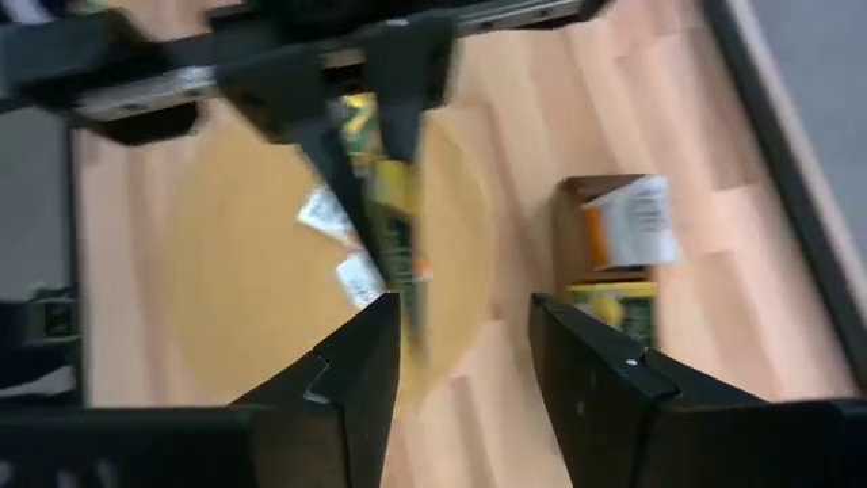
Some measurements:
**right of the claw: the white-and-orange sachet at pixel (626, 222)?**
Yes

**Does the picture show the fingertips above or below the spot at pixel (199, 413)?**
Above

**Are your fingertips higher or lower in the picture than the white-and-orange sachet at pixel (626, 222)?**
Lower

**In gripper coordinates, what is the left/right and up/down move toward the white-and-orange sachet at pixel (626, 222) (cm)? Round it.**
Right by 16 centimetres and down by 6 centimetres

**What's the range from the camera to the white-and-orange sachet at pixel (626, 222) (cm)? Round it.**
38 centimetres

